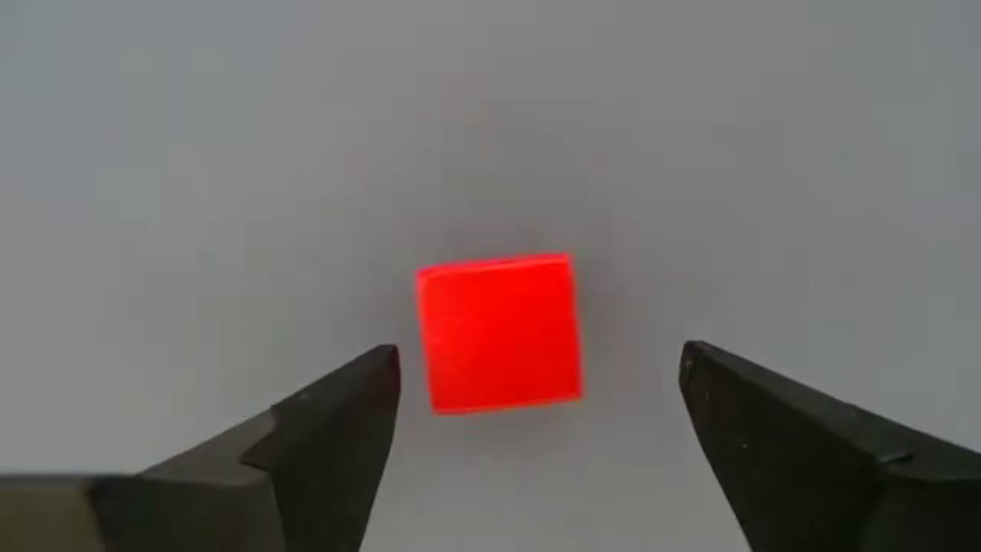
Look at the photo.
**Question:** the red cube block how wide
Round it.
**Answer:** About 3 centimeters

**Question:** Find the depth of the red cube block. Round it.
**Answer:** About 10 centimeters

